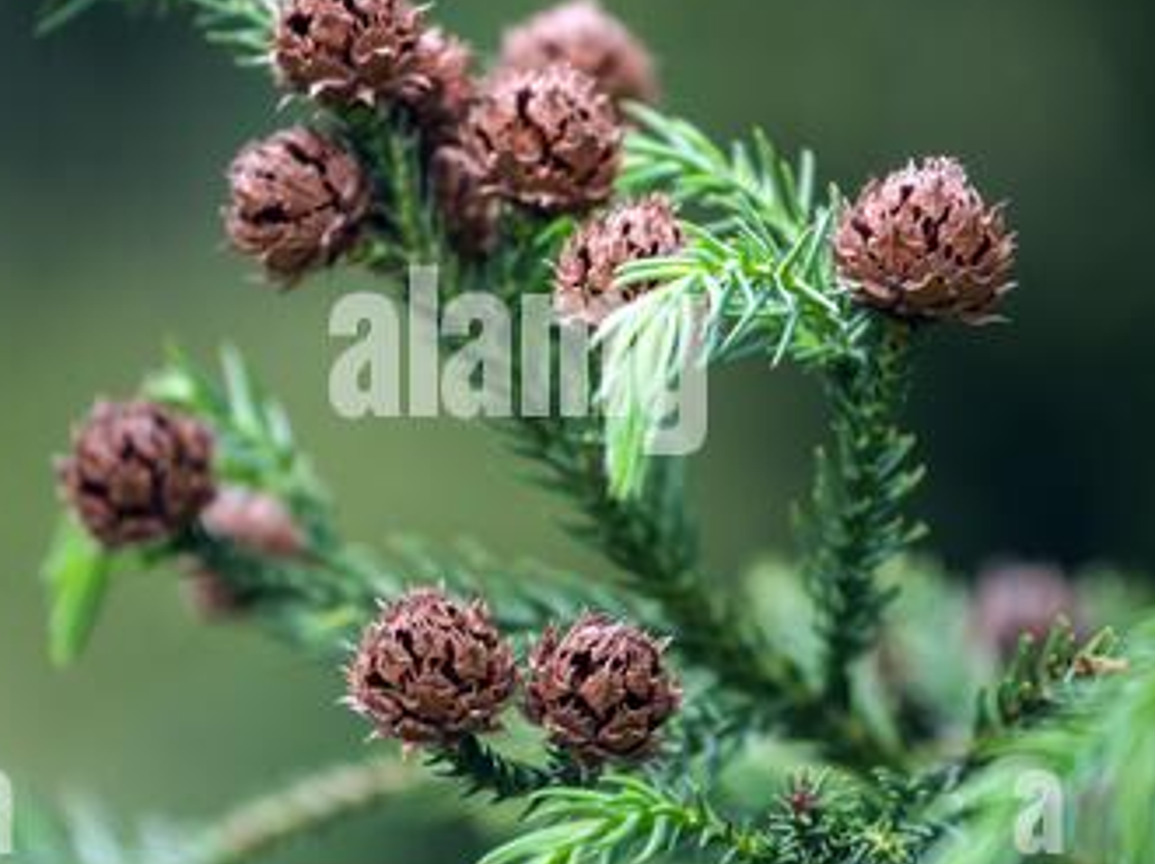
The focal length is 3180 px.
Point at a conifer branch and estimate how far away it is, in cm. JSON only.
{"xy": [859, 501], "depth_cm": 33.3}
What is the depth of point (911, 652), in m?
0.430
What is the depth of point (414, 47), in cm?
33.0
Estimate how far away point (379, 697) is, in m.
0.302
